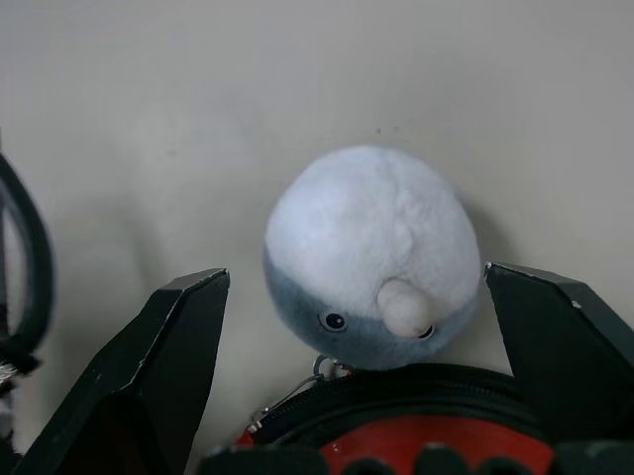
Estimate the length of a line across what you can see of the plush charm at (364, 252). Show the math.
Actual size ≈ 7.7 cm
Edge pixels: (290, 186), (456, 333)
Size in pixels = √((456 − 290)² + (333 − 186)²) = 222 px
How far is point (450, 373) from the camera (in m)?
0.15
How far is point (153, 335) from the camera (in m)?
0.07
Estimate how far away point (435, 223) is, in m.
0.12
